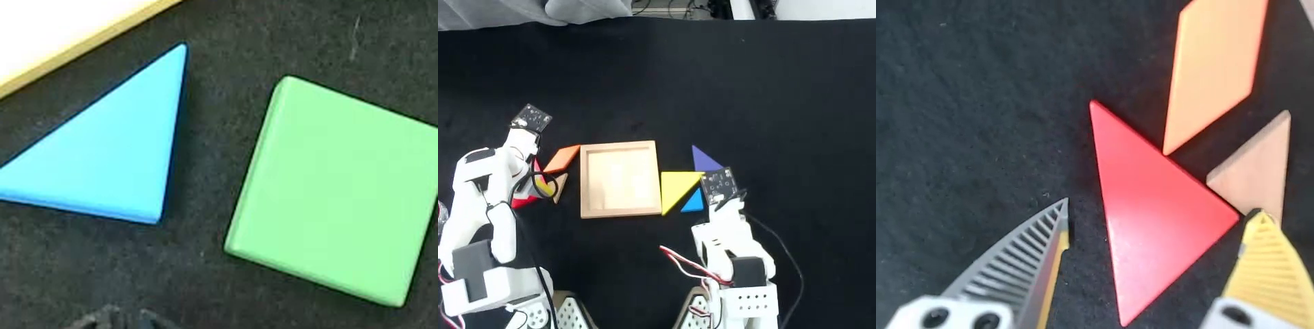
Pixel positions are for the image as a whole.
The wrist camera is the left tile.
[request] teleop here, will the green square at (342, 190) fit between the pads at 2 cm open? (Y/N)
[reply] N
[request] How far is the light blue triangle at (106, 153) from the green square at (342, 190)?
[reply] 4.5 cm
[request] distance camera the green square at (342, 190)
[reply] 13.0 cm
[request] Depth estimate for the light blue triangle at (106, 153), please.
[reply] 12.8 cm
